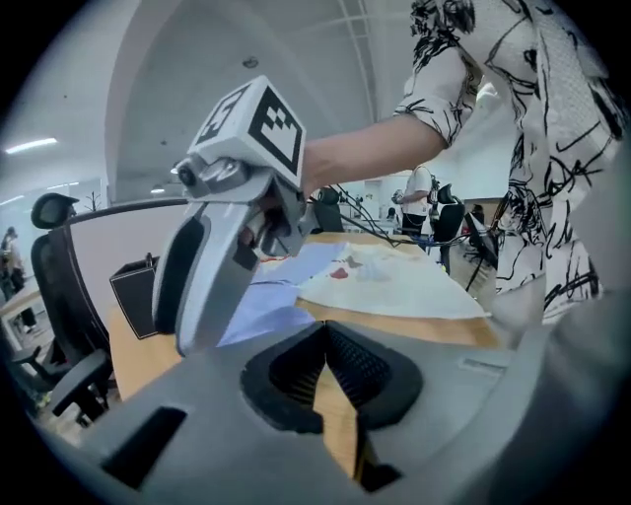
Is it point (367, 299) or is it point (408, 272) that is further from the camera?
point (408, 272)

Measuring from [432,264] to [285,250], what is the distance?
19.38 inches

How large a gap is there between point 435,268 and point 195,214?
55.6cm

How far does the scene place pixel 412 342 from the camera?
0.05 meters

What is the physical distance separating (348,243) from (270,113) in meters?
0.60

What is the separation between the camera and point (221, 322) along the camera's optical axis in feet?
0.31

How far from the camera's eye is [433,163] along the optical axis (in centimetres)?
397.7

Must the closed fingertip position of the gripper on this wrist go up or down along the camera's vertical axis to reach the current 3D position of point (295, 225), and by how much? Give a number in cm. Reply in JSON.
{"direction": "up", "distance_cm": 7.4}

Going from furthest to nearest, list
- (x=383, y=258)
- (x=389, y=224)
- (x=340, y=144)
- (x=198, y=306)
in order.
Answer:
1. (x=389, y=224)
2. (x=383, y=258)
3. (x=340, y=144)
4. (x=198, y=306)

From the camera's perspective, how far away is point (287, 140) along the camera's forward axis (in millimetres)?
107

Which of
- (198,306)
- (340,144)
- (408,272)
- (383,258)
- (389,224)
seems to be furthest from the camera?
(389,224)

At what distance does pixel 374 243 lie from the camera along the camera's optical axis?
757 millimetres

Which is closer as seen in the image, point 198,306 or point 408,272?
point 198,306

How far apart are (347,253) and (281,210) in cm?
46.7

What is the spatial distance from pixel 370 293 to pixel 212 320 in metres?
0.29

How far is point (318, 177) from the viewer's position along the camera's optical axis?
0.17 m

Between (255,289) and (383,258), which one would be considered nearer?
(255,289)

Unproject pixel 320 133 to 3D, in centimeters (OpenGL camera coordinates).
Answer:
(1.1, 372.9, -409.1)

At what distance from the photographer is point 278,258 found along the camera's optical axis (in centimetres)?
51.8

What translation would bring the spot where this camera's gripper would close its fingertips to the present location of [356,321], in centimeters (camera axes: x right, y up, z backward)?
(5.2, -6.7, -12.1)

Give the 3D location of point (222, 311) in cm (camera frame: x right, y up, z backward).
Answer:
(-7.3, -4.6, -9.4)

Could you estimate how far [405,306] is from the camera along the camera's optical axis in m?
0.25

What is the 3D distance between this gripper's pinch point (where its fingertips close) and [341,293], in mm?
207

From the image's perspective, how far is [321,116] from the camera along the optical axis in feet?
10.53

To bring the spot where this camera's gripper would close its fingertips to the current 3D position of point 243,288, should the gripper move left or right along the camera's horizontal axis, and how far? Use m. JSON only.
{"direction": "left", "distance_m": 0.067}

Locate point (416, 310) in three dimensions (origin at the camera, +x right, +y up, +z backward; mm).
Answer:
(178, -114, -236)

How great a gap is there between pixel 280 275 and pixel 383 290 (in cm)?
26.3
